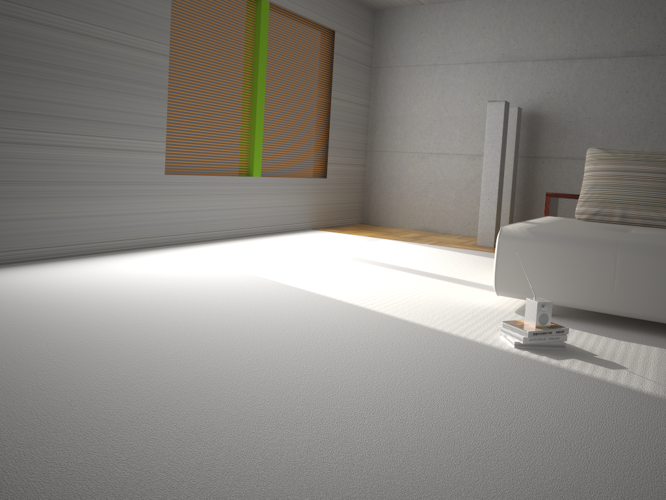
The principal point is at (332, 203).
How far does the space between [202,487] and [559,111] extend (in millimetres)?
6742

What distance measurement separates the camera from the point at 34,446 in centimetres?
162

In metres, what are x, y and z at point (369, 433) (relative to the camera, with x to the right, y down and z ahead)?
(0.11, 0.73, 1.82)

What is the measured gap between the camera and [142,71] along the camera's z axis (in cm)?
496

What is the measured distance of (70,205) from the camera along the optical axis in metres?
4.48

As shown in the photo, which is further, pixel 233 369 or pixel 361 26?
pixel 361 26

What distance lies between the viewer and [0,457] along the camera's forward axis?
5.10 feet

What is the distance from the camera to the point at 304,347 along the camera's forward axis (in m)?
2.64

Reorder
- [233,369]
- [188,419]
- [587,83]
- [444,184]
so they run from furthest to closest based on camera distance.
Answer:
[444,184]
[587,83]
[233,369]
[188,419]

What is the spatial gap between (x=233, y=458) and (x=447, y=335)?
5.24 ft

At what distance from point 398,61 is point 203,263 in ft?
16.0

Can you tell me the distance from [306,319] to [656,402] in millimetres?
1664

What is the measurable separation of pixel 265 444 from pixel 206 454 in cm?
17

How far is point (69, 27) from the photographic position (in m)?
4.36

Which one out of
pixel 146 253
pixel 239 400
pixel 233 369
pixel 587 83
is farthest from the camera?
pixel 587 83

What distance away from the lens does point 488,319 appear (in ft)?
10.9

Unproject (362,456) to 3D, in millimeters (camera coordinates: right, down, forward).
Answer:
(86, 733, 1674)

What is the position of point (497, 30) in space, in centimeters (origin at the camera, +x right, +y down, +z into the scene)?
(215, -226, 750)

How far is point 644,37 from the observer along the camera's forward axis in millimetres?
6631

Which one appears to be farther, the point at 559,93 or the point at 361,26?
the point at 361,26

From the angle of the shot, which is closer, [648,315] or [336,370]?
[336,370]

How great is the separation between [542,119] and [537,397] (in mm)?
5665

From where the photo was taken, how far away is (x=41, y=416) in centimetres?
180
